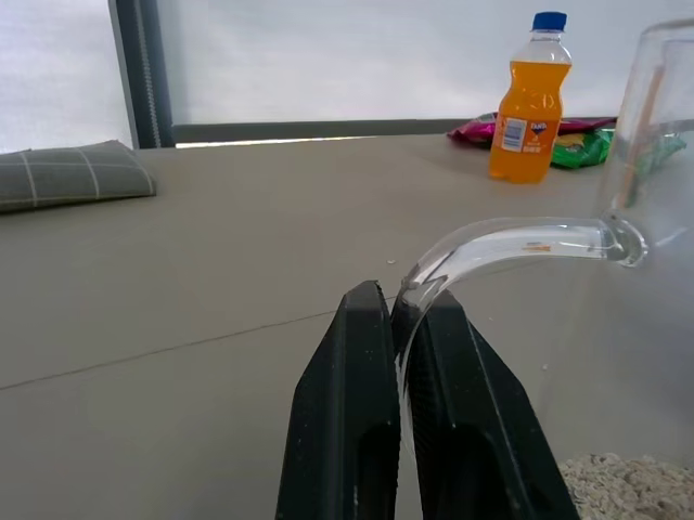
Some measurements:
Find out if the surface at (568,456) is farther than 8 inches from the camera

No

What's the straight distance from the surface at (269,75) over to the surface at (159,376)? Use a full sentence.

The distance of the surface at (269,75) from the surface at (159,376) is about 24.3 inches.

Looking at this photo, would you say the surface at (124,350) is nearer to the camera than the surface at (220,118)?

Yes

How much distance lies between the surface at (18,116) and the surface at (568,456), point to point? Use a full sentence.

The real-world distance between the surface at (18,116) and the surface at (568,456) is approximately 28.6 inches.

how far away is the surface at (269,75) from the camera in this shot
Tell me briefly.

The surface at (269,75) is at a depth of 26.7 inches.

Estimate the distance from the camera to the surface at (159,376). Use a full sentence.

From the lens, the surface at (159,376) is about 6.6 inches away.

